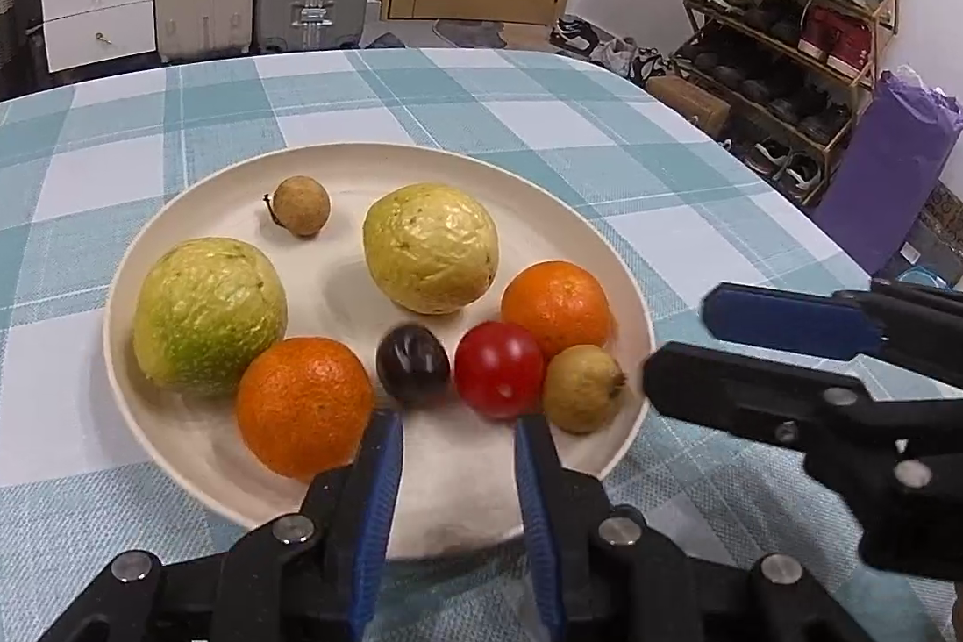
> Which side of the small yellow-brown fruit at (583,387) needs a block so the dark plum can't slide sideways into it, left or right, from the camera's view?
Left.
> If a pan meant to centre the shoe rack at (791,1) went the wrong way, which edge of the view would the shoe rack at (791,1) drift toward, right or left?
Right.
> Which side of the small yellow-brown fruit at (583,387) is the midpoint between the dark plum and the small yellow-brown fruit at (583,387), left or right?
Left.
